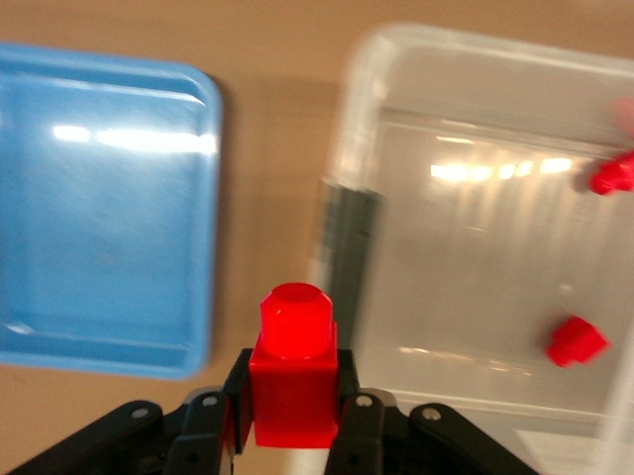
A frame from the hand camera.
the block/the black latch closer to camera: block
the block grip opening (cm): 3
the block longest visible dimension (cm): 6
